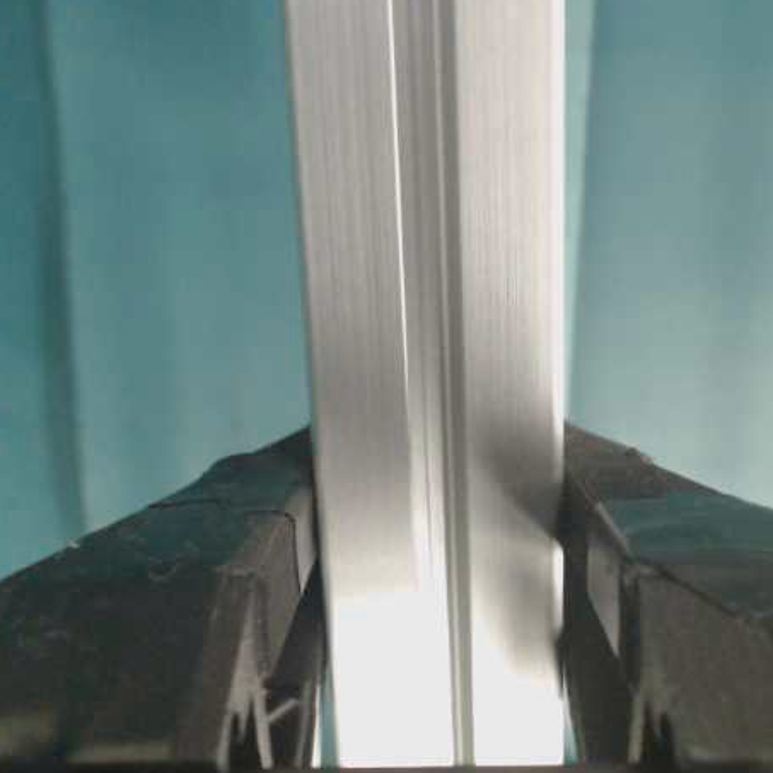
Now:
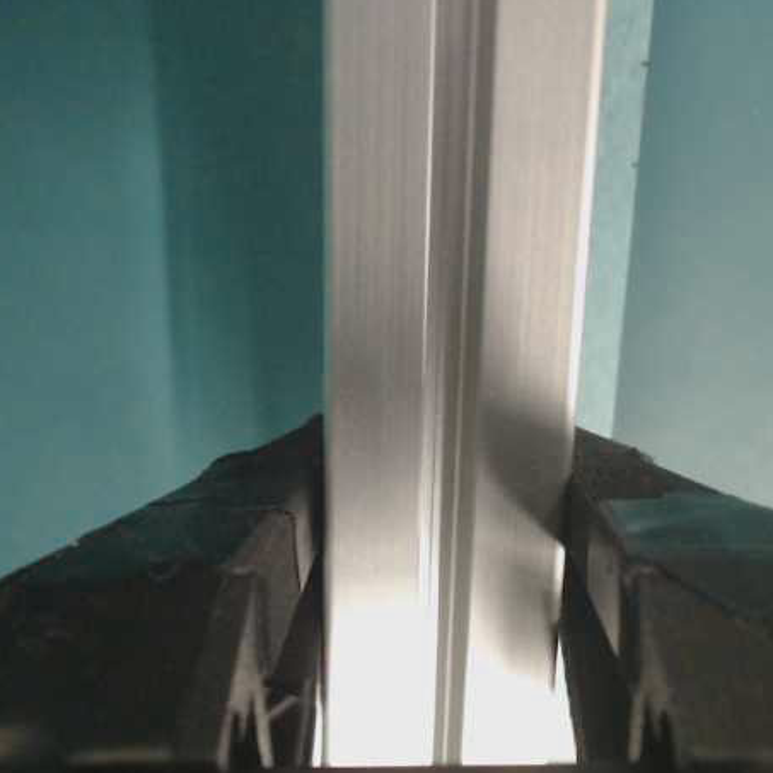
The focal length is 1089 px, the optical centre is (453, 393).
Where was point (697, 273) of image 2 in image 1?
[610, 239]
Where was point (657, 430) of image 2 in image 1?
[591, 334]
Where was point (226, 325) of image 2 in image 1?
hidden
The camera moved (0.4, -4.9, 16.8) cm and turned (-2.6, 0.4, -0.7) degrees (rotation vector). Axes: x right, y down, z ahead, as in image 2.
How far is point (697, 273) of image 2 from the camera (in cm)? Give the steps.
Match in image 1: (610, 239)
Lens distortion: small
With the camera's turn undone = (610, 239) rotated by (2.6, -0.4, 0.7) degrees = (606, 190)
Disparity in x = 606 - 697 = -91 px
Pixels from centre = 606 - 453 = 153 px
Depth = (focal length * move right - pixels from centre * move ahead) / disparity = (1089 * 0.4 - 153 * 16.8) / (-91) = (435.6 - 2570.4) / (-91) = -2134.8 / (-91) = 23.5 cm
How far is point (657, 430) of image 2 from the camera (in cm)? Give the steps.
Match in image 1: (591, 334)
Lens distortion: small
With the camera's turn undone = (591, 334) rotated by (2.6, -0.4, 0.7) degrees = (585, 286)
Disparity in y = 286 - 430 = -144 px
Pixels from centre = 286 - 393 = -107 px
Depth = (focal length * move down - pixels from centre * move ahead) / disparity = (1089 * (-4.9) - (-107) * 16.8) / (-144) = (-5336.1 - (-1797.6)) / (-144) = -3538.5 / (-144) = 24.6 cm
